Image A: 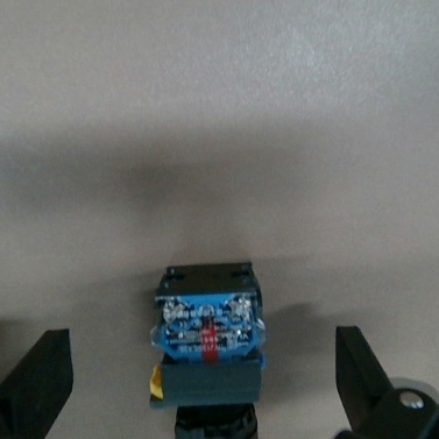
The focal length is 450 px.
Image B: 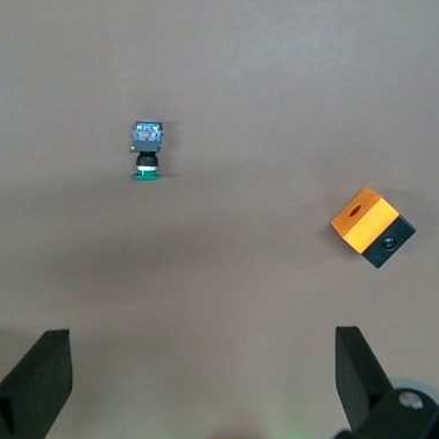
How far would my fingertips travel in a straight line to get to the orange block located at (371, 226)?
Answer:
Around 448mm to the orange block located at (371, 226).
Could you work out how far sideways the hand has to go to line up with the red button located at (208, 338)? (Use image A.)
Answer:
It's 3mm right.
